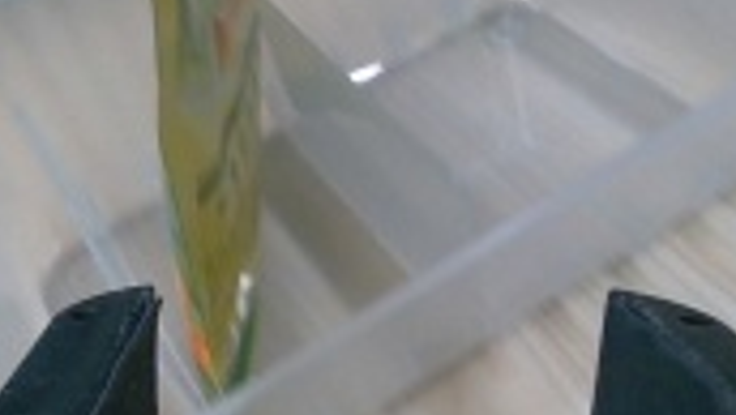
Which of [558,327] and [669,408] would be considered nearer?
[669,408]

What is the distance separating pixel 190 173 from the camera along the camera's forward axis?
0.594 feet

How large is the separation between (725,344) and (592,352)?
0.545 ft

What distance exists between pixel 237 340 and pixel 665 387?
150mm

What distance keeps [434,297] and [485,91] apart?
13.2 centimetres

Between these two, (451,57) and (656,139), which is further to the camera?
(451,57)

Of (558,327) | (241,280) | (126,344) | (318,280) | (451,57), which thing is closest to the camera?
(126,344)

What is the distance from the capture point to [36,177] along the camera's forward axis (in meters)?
0.302

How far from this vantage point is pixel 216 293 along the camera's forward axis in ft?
0.679

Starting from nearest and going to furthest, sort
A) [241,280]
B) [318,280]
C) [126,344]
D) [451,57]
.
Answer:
1. [126,344]
2. [241,280]
3. [318,280]
4. [451,57]

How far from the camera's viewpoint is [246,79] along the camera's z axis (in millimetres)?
222

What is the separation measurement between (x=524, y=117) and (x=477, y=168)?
0.026m

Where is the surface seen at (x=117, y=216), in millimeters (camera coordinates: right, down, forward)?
(-90, 3, 326)

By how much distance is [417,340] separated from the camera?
231mm

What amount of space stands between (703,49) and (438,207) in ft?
0.306

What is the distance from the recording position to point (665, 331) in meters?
0.094

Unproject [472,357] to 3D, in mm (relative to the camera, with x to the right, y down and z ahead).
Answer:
(29, 42, 260)

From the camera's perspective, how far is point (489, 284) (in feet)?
0.767

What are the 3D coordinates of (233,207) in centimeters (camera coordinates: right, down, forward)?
(-3.0, 0.0, 20.6)

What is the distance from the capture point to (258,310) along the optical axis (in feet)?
0.946

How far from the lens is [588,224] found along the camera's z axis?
9.52 inches

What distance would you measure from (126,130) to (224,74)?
131 millimetres

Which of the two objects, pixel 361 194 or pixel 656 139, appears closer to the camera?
pixel 656 139
